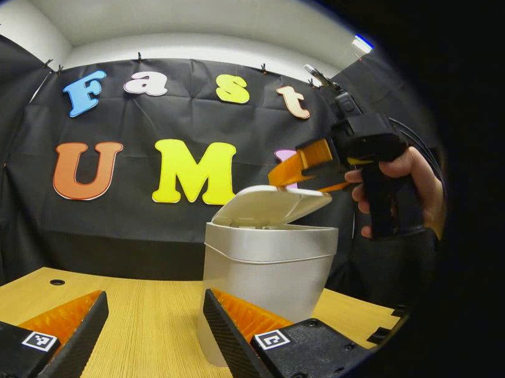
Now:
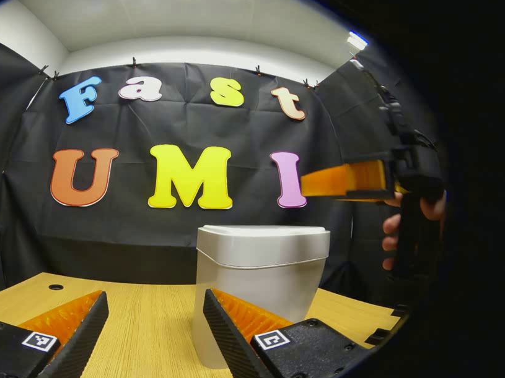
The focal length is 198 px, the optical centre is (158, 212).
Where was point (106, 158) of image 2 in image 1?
[110, 151]
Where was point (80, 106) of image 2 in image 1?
[84, 100]
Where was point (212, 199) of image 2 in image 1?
[216, 195]
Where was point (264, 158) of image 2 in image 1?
[269, 155]
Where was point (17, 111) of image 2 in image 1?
[20, 104]
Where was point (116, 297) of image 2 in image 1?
[118, 293]
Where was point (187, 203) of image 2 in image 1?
[191, 198]
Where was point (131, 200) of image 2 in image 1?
[135, 194]
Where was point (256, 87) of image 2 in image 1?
[261, 85]
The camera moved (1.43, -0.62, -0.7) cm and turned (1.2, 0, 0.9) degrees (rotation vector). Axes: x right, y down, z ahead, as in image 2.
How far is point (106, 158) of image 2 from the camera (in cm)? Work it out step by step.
In image 1: (110, 151)
Lens distortion: too large to triangulate
Estimated depth ~ 72.0 cm
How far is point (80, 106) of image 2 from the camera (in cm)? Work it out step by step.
In image 1: (84, 100)
Lens distortion: too large to triangulate
Estimated depth ~ 73.5 cm
